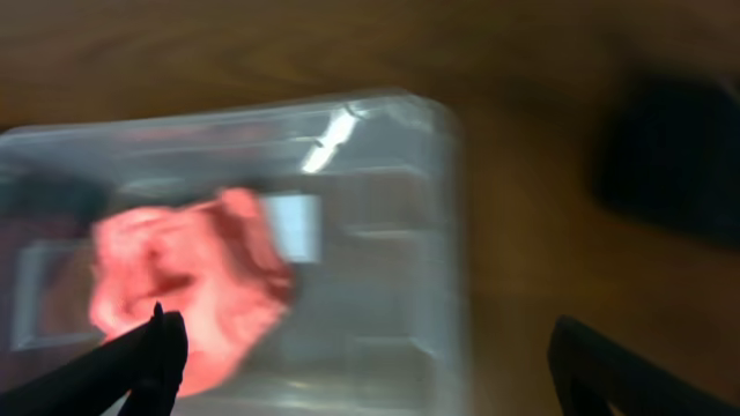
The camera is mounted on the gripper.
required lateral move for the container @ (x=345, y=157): left
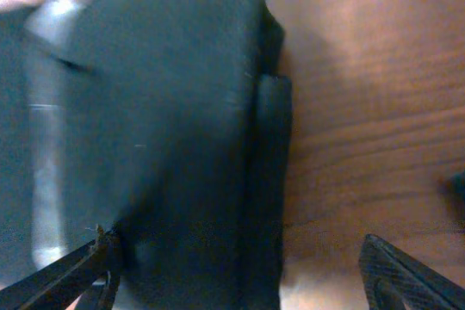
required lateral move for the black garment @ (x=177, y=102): left
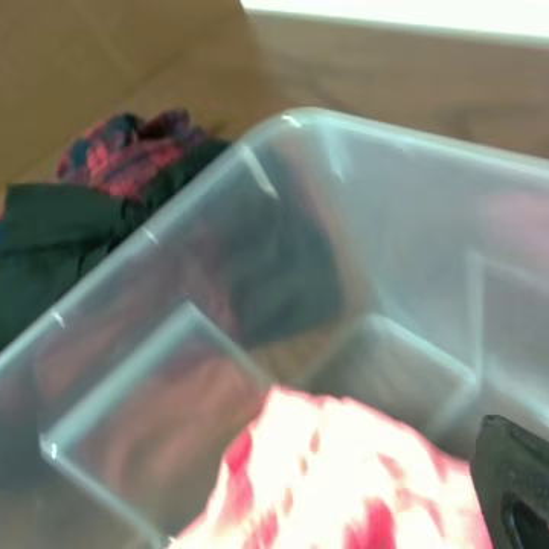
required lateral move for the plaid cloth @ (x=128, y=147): left
